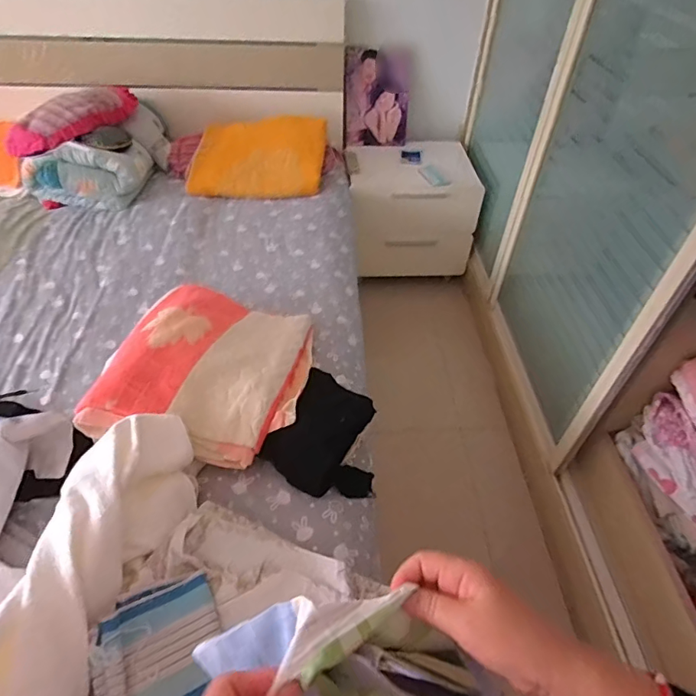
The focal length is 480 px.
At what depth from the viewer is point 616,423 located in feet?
4.286

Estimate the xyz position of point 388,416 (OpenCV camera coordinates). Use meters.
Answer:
(0.146, 0.248, 1.746)

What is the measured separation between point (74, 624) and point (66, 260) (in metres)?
1.096

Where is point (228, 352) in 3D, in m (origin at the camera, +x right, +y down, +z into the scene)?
(-0.255, 0.009, 1.025)

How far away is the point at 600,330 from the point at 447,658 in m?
1.032

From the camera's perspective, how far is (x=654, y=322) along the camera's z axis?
98.1 cm

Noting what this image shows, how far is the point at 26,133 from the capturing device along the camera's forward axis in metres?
1.572

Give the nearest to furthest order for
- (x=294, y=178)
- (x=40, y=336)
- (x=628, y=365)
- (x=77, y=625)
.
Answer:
(x=77, y=625)
(x=628, y=365)
(x=40, y=336)
(x=294, y=178)

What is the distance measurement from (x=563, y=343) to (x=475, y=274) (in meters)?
0.766

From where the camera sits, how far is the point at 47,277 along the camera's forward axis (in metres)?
1.357

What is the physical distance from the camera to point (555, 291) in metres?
1.473

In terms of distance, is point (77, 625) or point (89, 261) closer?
point (77, 625)

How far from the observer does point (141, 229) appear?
1.576 meters

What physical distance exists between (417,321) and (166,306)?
3.900 feet

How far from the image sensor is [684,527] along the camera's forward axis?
1131 mm

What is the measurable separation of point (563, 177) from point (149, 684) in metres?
1.543

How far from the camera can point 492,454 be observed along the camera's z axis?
1.633 metres

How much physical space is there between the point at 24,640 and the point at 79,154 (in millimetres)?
1417

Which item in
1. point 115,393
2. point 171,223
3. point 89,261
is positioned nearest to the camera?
point 115,393

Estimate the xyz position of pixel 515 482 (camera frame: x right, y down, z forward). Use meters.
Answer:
(0.550, 0.442, 1.583)

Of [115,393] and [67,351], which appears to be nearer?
[115,393]

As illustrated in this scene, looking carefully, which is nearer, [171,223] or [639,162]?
[639,162]

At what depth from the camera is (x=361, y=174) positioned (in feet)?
6.320
